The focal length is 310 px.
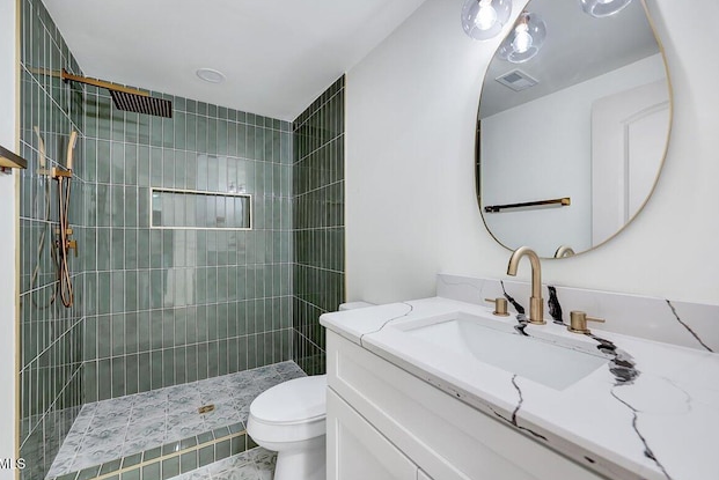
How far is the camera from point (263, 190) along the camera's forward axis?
9.24 ft

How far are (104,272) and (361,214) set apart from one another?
1910 millimetres

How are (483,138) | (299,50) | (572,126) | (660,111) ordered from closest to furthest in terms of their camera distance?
(660,111) → (572,126) → (483,138) → (299,50)

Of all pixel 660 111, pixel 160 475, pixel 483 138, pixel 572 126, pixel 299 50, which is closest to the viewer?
pixel 660 111

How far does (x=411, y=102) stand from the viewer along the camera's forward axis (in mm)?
1552

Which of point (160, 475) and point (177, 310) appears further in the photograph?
point (177, 310)

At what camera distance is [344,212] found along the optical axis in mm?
2119

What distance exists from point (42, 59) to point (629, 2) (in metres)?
2.31

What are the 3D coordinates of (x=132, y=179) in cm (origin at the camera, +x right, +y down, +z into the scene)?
(-169, -45, 232)

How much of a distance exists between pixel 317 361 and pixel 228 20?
2.25 meters

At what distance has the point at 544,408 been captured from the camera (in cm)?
48

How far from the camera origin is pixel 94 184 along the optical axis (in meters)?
2.20

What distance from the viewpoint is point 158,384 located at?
2.41 m

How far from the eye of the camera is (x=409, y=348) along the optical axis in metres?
0.74

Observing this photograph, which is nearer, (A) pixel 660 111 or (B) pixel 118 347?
(A) pixel 660 111

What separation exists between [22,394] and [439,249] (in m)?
1.78

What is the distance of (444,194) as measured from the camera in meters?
1.38

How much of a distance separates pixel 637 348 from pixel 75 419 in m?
2.86

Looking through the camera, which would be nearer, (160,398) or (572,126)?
(572,126)

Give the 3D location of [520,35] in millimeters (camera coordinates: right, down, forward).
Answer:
(562, -717, 1103)

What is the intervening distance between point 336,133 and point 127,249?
176 cm

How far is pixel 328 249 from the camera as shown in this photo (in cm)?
233

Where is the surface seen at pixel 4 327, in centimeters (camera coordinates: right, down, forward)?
(-128, 32, 112)
